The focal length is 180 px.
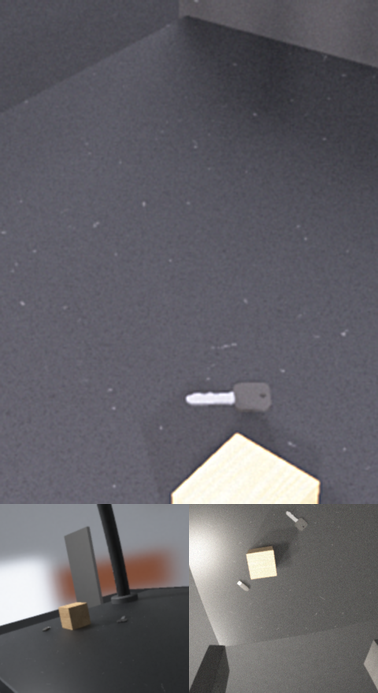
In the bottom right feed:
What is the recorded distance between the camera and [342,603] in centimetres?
46.1

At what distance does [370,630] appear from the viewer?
1366 millimetres

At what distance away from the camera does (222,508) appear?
334mm

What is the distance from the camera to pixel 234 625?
1.507ft

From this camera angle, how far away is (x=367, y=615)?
0.487m

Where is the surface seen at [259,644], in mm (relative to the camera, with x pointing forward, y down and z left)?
(1315, 342, 178)

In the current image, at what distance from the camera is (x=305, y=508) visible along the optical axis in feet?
1.157

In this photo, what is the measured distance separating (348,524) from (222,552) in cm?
29.0

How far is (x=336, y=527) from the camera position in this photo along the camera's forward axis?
375 millimetres

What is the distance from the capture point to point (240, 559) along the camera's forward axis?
0.387 metres

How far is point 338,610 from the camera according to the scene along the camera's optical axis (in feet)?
1.539

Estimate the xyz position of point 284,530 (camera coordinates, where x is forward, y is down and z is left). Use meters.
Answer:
(0.369, -0.146, -0.004)

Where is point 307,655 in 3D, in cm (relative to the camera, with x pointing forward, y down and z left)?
(141.0, 45.5, -20.1)
